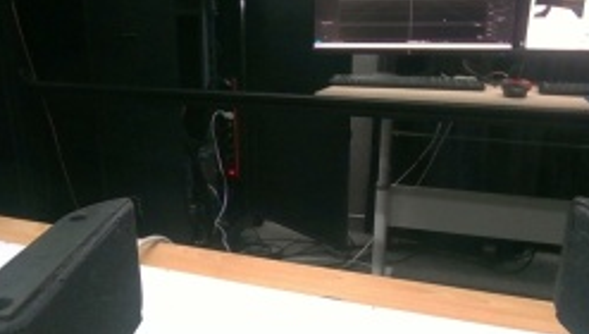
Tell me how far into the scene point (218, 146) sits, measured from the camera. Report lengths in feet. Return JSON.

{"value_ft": 7.2}

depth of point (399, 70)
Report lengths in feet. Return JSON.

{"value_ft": 5.9}

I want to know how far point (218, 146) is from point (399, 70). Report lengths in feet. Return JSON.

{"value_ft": 2.7}

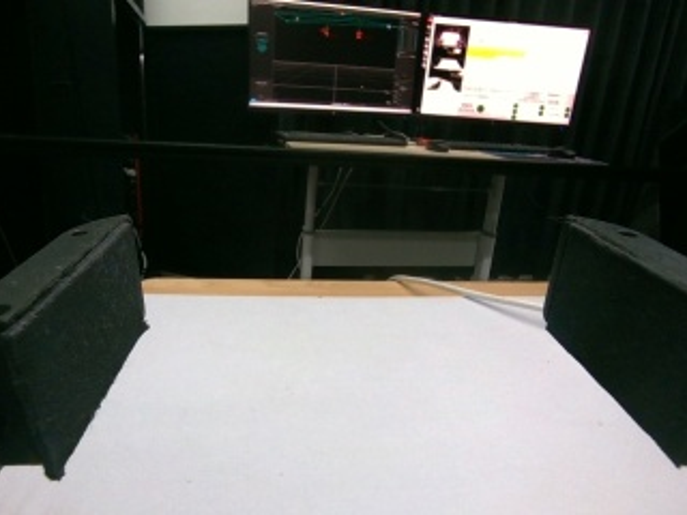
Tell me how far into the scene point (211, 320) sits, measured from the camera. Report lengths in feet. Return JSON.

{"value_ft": 1.3}

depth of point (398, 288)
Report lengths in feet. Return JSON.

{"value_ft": 1.8}

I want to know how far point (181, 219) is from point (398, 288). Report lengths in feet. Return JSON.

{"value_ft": 5.6}

